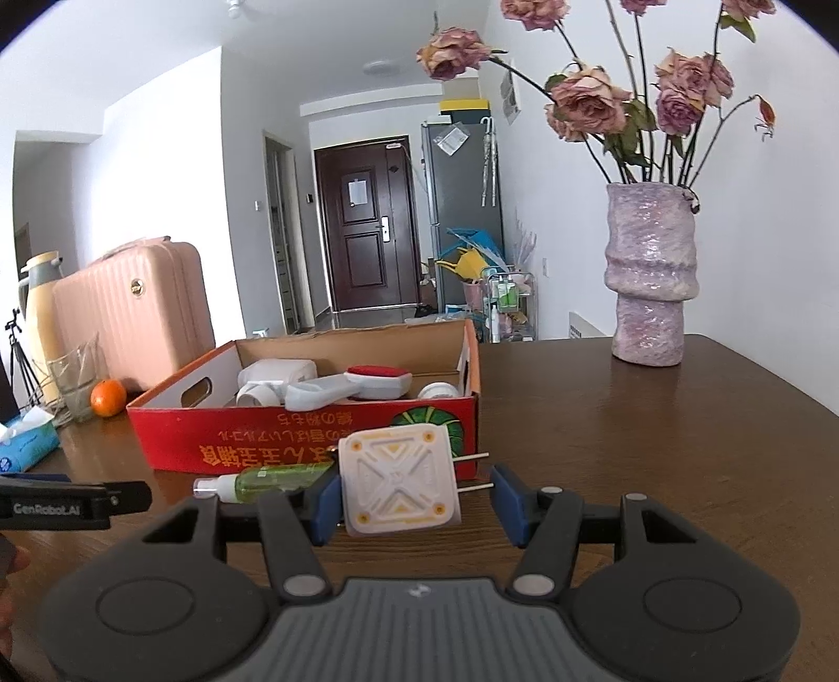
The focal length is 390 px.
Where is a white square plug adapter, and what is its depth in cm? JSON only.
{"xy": [400, 481], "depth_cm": 12.7}
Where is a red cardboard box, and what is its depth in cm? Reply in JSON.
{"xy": [294, 446], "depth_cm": 29.0}
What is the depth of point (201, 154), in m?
2.203
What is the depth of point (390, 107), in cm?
385.2
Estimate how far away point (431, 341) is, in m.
0.485
